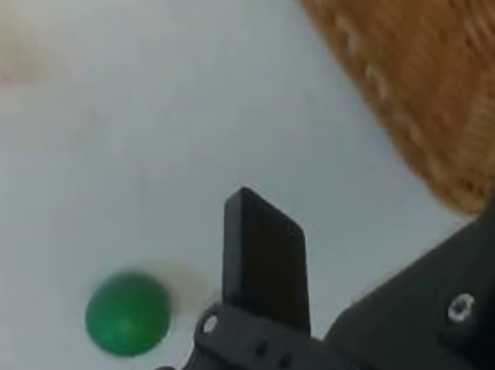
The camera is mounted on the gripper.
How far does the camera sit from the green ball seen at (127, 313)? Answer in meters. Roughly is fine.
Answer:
0.56m.
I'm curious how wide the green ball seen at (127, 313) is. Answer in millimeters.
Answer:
43mm.
